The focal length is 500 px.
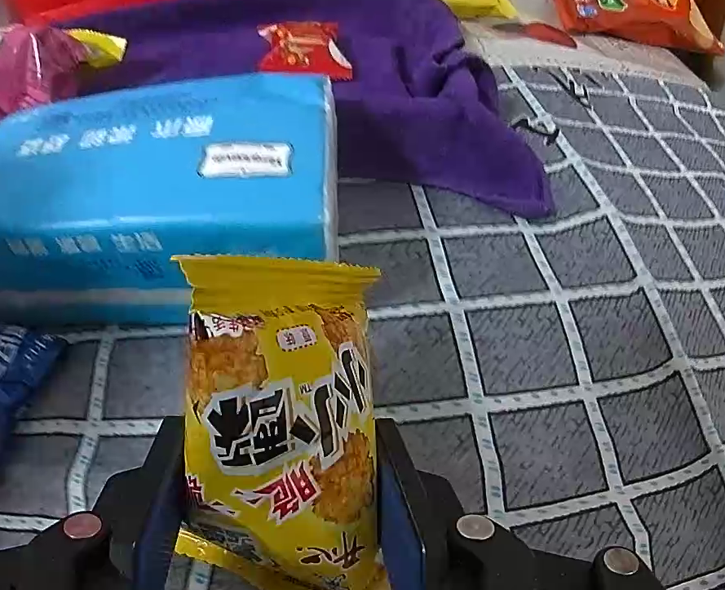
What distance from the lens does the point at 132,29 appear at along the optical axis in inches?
13.26

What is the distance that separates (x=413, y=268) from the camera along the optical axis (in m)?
0.194

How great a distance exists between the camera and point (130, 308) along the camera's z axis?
164 millimetres

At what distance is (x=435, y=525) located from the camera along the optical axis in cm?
8.1

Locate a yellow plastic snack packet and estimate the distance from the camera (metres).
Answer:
(282,401), 0.086 metres

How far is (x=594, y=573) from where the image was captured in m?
0.070

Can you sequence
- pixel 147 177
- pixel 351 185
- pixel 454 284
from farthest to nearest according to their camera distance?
1. pixel 351 185
2. pixel 454 284
3. pixel 147 177

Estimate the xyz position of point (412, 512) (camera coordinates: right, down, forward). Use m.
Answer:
(0.010, 0.038, 0.084)

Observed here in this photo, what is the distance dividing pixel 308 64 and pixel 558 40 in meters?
0.227

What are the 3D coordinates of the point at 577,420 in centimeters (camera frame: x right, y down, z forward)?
(7.3, 4.1, 15.4)

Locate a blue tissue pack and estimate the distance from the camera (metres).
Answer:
(139, 189), 0.138 metres

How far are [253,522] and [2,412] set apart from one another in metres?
0.116

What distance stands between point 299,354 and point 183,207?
68 mm

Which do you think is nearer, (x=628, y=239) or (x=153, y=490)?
(x=153, y=490)

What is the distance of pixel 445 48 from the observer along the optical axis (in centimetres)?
23.6

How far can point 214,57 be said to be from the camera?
0.309 m

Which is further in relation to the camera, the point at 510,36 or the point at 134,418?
the point at 510,36

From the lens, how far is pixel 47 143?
0.153 meters
